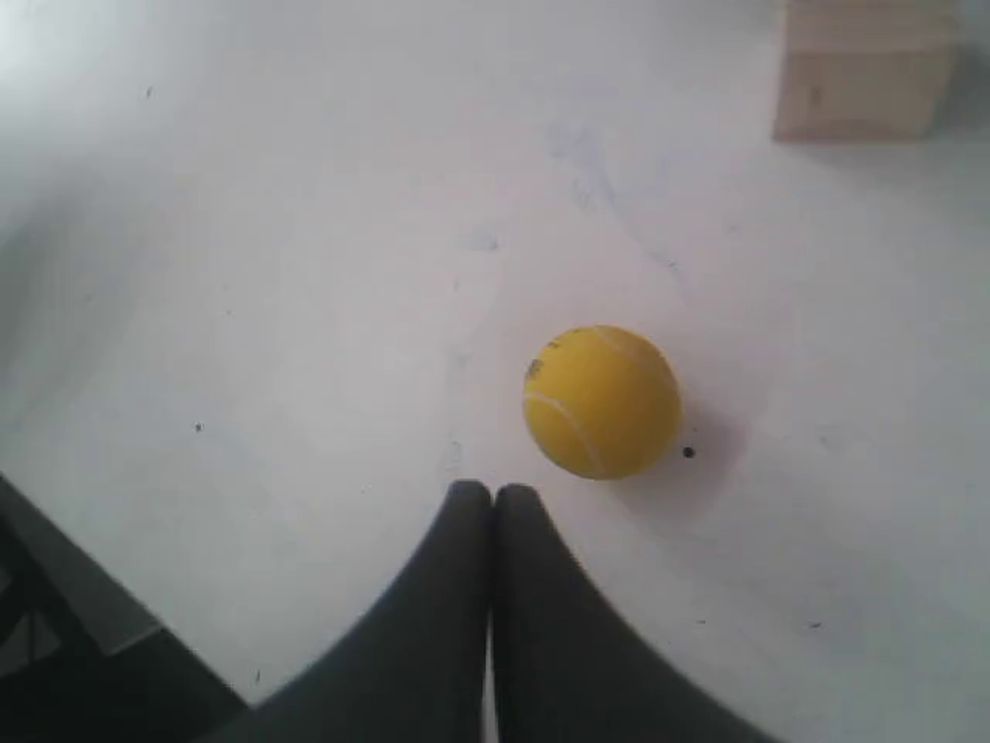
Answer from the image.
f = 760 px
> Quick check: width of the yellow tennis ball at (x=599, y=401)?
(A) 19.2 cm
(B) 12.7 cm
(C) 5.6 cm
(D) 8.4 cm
(C)
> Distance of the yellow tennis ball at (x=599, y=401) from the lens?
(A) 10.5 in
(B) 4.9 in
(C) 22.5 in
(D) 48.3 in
(A)
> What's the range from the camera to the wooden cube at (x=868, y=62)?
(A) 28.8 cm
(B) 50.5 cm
(A)
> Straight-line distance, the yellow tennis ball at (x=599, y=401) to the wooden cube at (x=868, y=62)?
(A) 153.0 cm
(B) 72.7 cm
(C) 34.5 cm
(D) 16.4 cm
(D)
